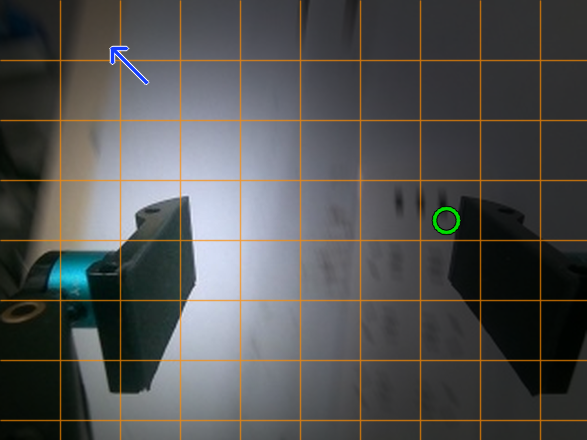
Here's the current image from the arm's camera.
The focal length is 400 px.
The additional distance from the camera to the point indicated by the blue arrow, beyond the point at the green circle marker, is 17.6 centimetres.
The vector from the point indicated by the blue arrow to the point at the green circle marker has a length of 39.5 centimetres.
